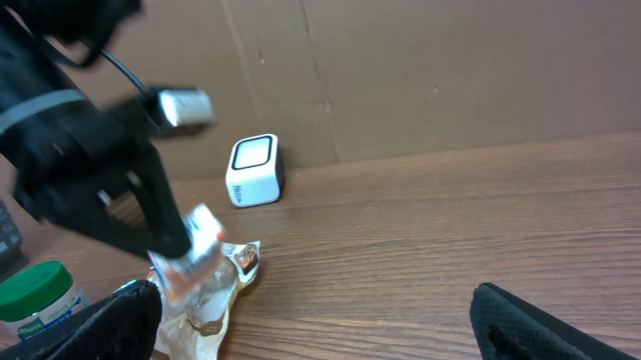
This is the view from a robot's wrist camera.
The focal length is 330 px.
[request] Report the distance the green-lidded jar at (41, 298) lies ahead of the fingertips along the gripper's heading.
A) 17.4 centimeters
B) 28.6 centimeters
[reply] A
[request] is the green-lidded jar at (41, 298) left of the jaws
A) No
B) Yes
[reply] B
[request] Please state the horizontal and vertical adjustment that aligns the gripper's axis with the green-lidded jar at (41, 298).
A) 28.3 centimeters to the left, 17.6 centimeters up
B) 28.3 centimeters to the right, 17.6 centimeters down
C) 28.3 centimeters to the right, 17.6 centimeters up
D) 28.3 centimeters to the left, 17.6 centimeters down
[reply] D
